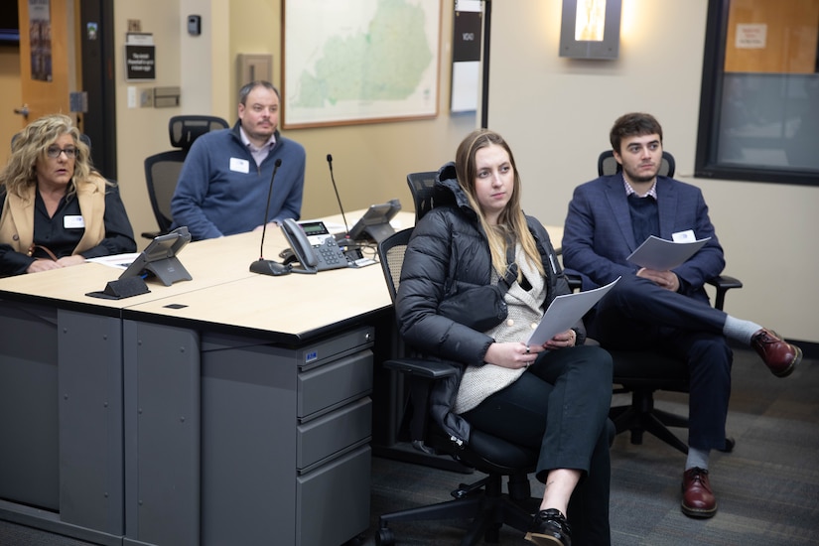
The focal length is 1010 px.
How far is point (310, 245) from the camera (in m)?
3.602
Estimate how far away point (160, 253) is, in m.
3.197
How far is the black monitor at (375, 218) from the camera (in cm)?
416.4
